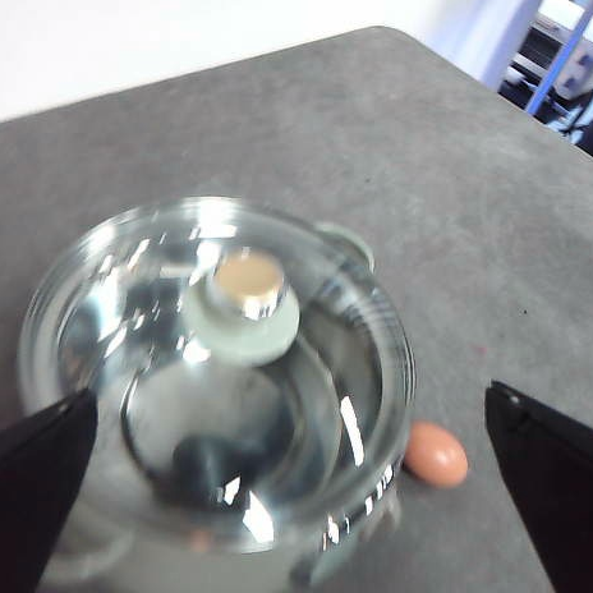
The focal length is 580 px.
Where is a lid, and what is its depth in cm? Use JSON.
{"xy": [238, 346], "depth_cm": 32.7}
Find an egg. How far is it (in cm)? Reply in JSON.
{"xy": [433, 458], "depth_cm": 45.8}
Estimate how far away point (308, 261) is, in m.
0.446
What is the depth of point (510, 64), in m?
1.733
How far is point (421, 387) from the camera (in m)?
0.545
